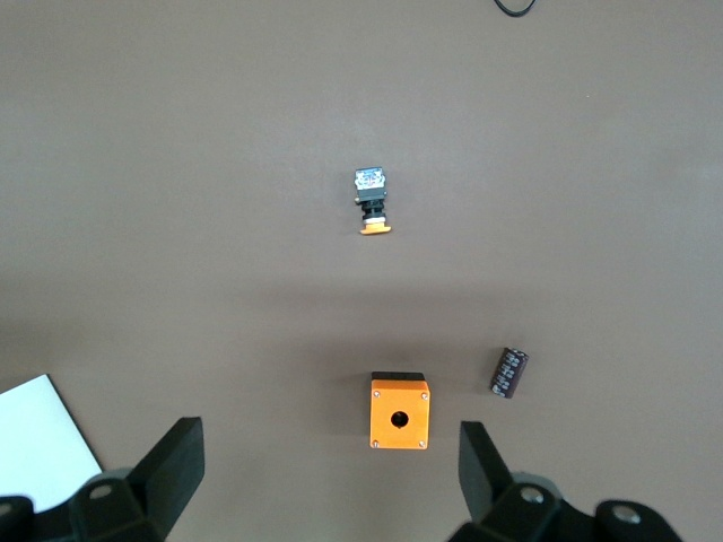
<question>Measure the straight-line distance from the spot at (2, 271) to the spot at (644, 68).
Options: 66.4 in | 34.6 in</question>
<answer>34.6 in</answer>
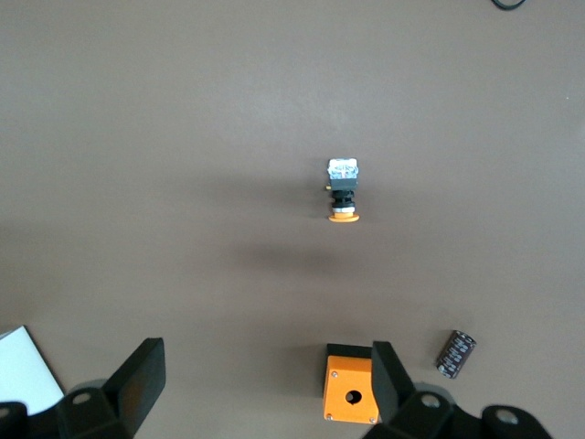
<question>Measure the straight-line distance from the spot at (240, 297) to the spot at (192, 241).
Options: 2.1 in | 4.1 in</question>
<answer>4.1 in</answer>
